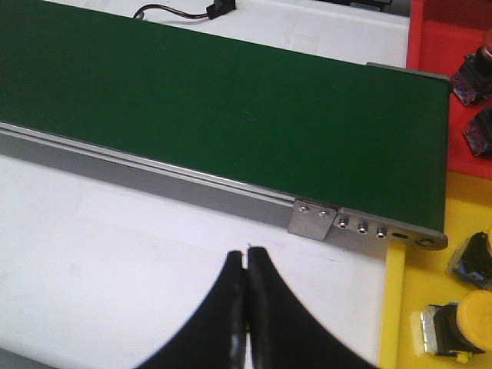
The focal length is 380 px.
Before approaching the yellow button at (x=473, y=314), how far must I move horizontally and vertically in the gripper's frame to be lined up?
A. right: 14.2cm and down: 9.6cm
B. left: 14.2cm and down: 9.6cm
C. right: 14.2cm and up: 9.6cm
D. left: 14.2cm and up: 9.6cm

A

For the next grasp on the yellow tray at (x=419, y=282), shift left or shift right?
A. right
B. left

A

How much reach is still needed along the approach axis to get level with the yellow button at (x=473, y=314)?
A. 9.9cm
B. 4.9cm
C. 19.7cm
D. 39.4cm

A

